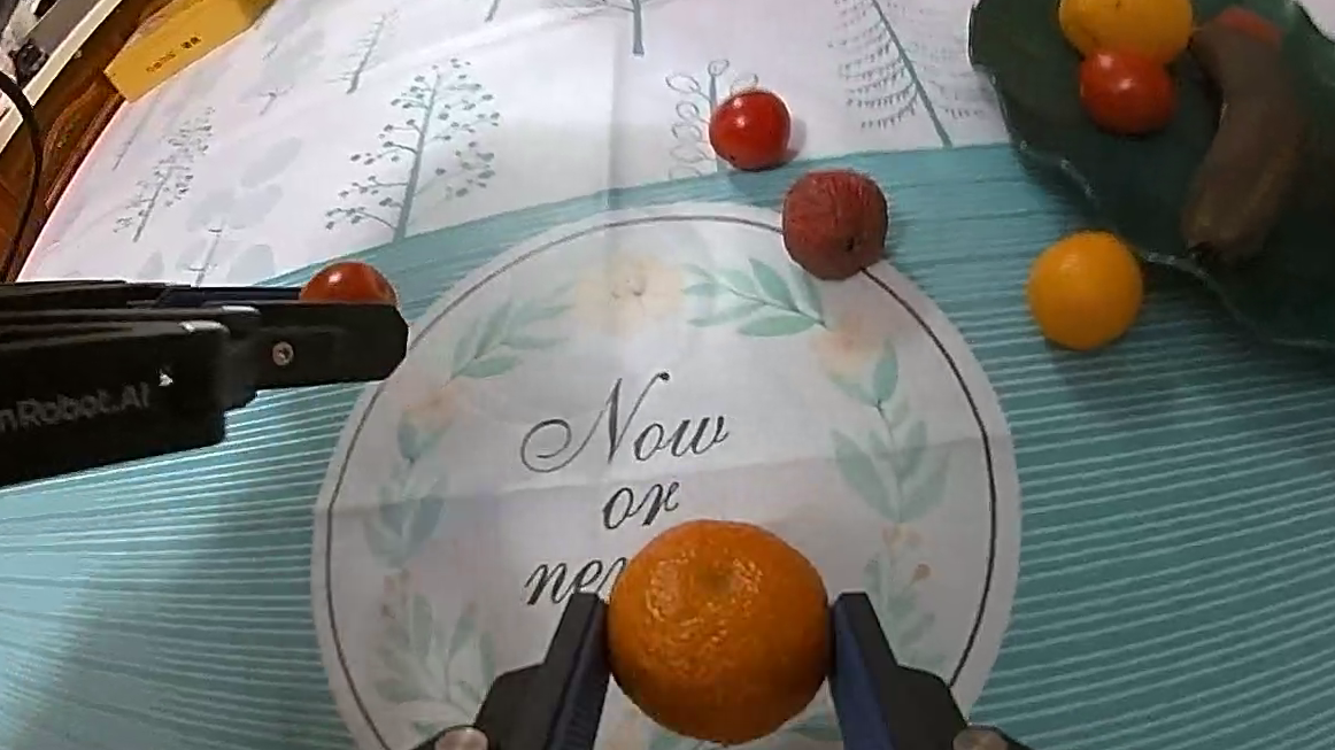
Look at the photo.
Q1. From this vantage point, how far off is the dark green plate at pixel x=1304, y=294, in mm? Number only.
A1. 165

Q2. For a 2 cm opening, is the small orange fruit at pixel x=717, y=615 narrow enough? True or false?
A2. false

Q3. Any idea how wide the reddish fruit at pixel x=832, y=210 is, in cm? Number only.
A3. 2.9

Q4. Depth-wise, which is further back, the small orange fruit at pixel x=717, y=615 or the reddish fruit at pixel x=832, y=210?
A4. reddish fruit

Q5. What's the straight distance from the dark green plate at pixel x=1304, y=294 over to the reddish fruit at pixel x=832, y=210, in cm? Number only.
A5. 16.0

